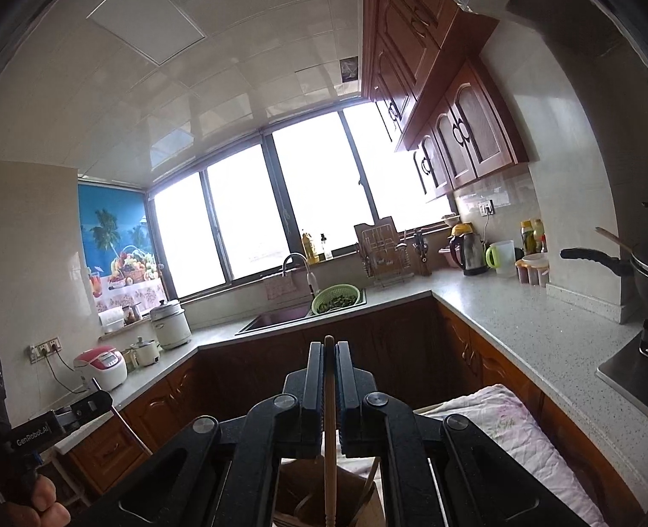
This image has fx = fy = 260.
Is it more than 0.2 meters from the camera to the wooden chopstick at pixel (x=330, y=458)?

no

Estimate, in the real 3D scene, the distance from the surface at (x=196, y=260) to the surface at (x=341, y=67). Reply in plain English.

roughly 2.02 meters

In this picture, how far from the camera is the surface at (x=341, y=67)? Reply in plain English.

It's roughly 1.42 meters from the lens.

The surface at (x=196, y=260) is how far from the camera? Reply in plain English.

Estimated at 2.25 meters.

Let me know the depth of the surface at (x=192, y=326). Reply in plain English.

It's about 2.13 meters away.

